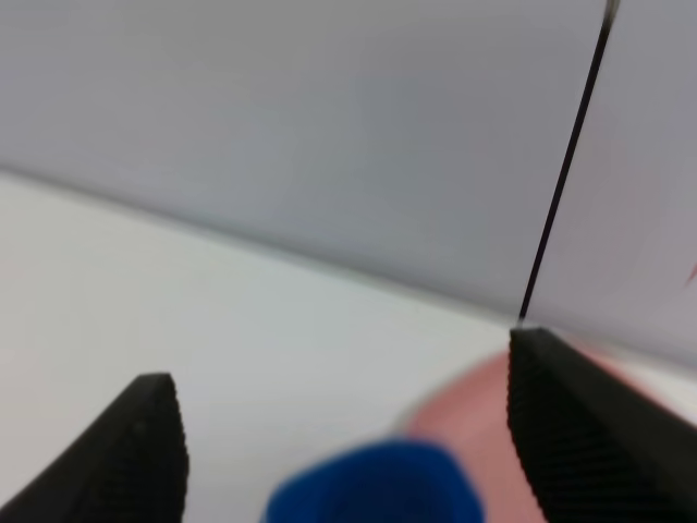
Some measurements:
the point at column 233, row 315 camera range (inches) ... 17.0
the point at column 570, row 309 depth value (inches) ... 17.3
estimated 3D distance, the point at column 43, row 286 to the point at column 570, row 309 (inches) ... 14.0
